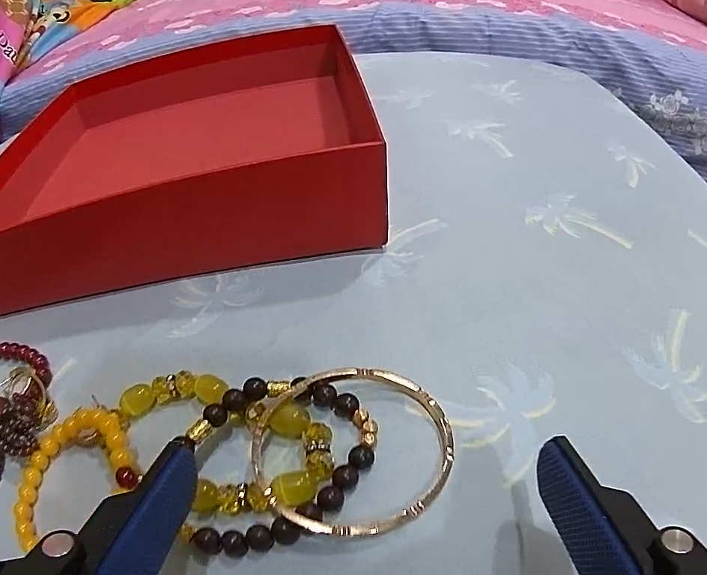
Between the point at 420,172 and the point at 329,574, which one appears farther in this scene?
the point at 420,172

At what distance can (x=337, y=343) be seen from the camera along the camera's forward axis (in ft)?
0.558

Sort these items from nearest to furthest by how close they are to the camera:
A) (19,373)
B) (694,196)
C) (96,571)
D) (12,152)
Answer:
(96,571)
(19,373)
(694,196)
(12,152)

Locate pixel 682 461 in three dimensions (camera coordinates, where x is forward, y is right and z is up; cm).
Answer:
(12.1, 11.2, -5.7)

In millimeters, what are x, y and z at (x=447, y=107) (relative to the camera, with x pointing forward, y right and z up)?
(307, 65, 128)

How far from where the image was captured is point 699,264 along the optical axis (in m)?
0.186

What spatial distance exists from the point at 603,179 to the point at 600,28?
0.341 meters

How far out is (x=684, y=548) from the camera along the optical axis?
58mm

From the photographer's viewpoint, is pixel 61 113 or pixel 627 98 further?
pixel 627 98

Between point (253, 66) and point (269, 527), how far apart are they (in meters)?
0.348

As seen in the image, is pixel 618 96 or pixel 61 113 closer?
pixel 61 113

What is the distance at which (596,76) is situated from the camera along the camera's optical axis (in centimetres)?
43.0

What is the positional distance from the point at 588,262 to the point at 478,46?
34.5cm

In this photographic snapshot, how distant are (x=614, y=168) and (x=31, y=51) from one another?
77.2cm

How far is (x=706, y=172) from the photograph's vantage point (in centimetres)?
43.9

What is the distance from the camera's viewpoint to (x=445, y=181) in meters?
0.240

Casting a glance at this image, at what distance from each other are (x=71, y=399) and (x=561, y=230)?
23.1 cm

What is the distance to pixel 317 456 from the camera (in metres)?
0.133

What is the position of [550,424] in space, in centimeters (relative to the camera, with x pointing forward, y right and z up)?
(13.9, 6.5, -4.4)

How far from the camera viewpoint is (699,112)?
405 mm

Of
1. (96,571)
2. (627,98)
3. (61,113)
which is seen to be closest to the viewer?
(96,571)

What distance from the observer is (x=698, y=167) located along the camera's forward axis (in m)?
0.442

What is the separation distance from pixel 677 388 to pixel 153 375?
7.92 inches
